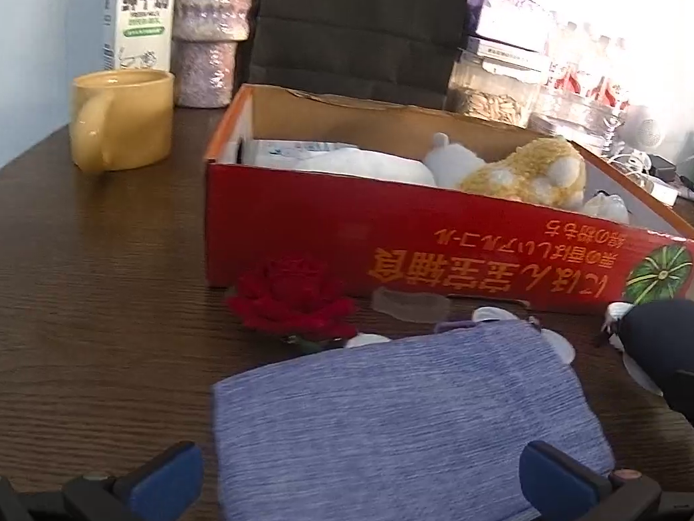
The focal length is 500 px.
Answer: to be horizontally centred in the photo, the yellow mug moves right.
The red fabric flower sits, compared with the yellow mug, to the right in the photo.
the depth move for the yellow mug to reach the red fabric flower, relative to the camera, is closer
